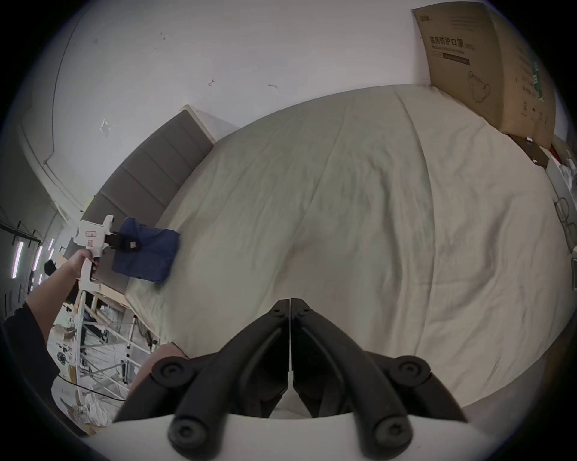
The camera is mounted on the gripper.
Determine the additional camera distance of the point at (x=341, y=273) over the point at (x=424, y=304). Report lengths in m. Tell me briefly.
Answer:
About 0.072 m.
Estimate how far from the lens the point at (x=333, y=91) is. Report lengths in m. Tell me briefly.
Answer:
Looks like 0.730 m.
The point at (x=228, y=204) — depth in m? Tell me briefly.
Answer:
0.448 m from the camera.
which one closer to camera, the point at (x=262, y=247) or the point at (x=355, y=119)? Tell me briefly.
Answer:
The point at (x=262, y=247) is the nearer one.
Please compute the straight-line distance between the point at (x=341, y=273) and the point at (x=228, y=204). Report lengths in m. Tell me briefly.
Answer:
Roughly 0.353 m in a straight line.
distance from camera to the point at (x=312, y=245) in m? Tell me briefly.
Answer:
0.267 m from the camera.
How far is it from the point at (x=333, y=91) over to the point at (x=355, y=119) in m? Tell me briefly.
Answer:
roughly 0.506 m
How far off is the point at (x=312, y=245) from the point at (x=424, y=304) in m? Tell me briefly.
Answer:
roughly 0.185 m
